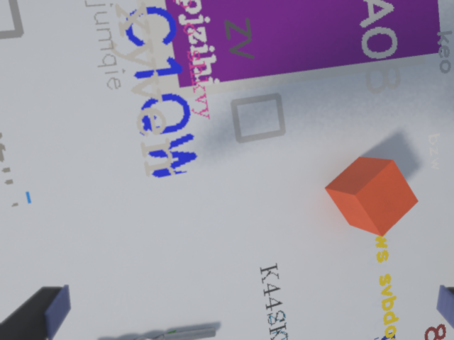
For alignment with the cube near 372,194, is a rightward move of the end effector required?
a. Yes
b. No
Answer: a
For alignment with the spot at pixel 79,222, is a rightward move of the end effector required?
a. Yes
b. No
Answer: b
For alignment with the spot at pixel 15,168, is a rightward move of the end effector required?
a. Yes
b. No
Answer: b
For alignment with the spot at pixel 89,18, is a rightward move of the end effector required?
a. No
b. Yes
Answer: a
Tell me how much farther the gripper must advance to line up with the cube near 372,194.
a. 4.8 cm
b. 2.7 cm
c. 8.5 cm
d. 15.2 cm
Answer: c
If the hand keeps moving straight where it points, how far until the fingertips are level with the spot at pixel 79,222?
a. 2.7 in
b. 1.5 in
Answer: a
